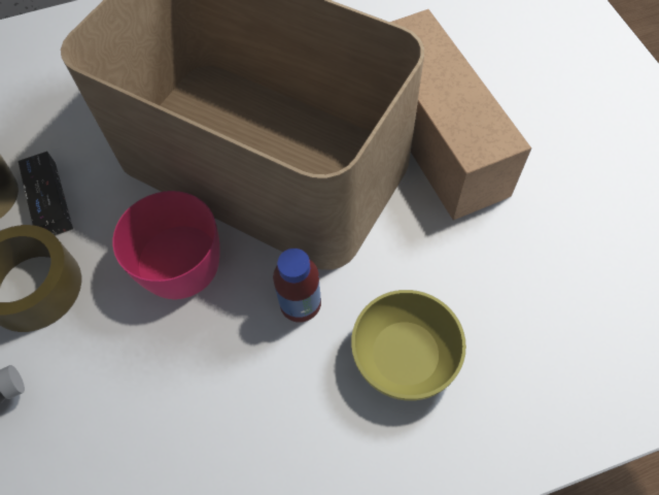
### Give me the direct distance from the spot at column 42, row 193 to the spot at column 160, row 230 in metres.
0.143

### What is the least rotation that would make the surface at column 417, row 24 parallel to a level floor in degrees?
0

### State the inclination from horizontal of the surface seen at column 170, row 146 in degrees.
90

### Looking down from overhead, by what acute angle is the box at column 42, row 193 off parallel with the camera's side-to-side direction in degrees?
67

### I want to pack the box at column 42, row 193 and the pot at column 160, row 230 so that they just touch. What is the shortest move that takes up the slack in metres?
0.086

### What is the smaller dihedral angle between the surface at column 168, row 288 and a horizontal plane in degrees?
85

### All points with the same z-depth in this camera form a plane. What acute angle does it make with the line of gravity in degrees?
62

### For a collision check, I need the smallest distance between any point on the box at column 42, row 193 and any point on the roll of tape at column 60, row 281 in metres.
0.008

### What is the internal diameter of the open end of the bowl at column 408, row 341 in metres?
0.103

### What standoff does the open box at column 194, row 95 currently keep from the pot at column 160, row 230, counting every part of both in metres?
0.014

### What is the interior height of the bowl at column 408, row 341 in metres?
0.034

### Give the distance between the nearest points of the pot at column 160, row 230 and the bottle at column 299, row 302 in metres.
0.069

